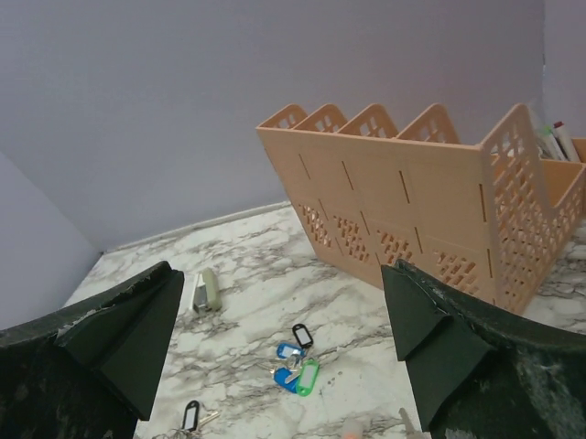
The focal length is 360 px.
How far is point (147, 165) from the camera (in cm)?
87.1
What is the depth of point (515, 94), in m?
0.67
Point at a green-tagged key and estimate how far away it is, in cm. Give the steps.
Location: (308, 375)
Edges: (301, 395), (313, 360)
Apparent size = sqrt((313 - 301)^2 + (395 - 360)^2) = 37 px
Real size: about 4.9 cm
Distance = focal length * real size / apparent size = 360 * 4.9 / 37 = 47.7 cm
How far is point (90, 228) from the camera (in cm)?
103.4
